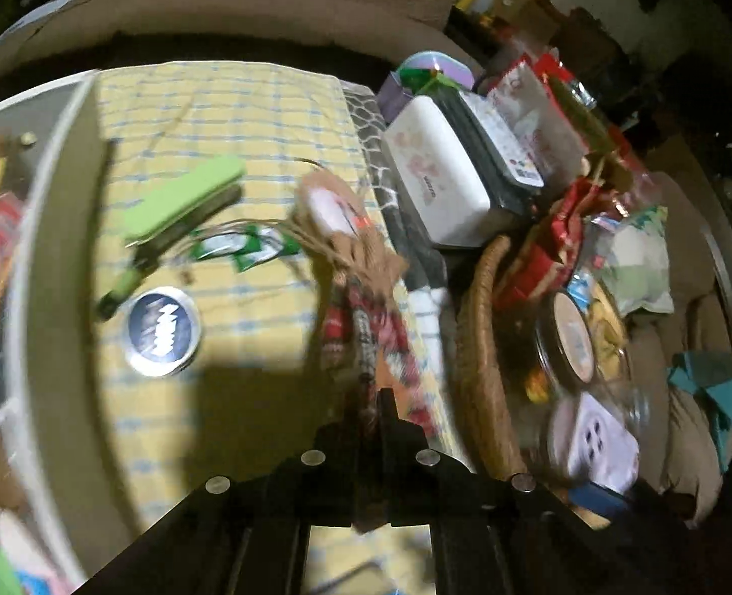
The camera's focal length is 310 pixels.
Looking through the camera, the spot at pixel column 227, row 89 is about 11.4 inches away.
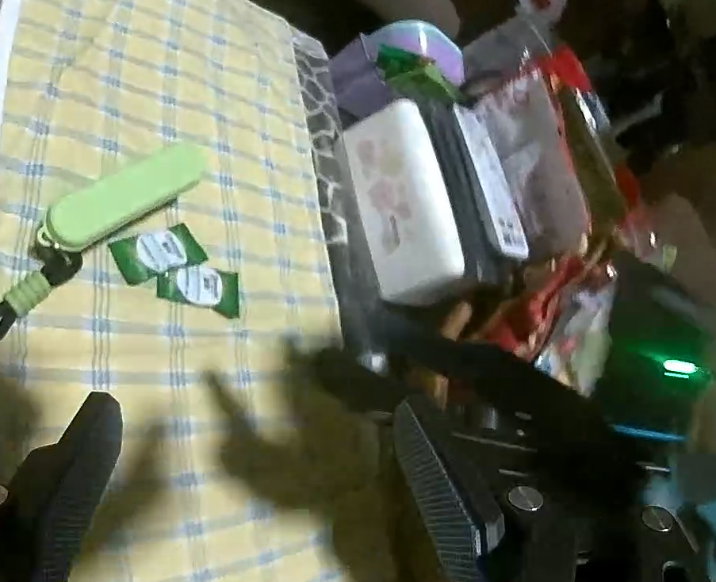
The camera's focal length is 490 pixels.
Looking through the camera, the spot at pixel column 407, row 101 is about 16.2 inches away.
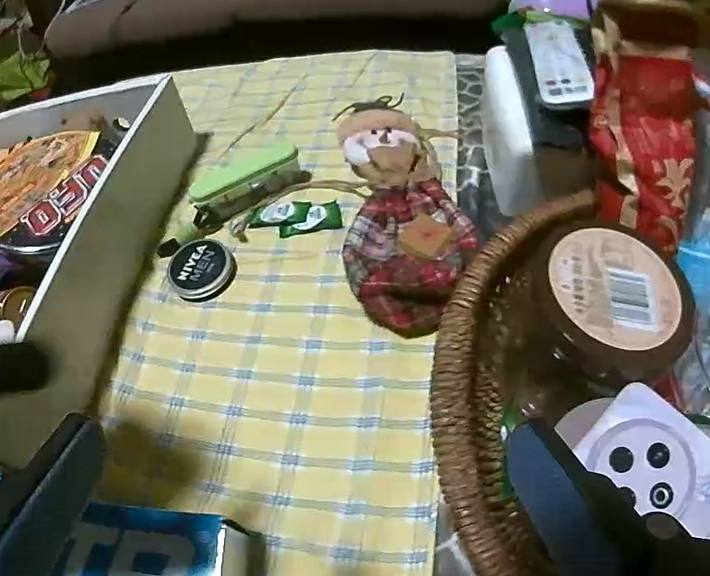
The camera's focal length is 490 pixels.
Looking through the camera, the spot at pixel column 634, row 364 is about 8.1 inches away.
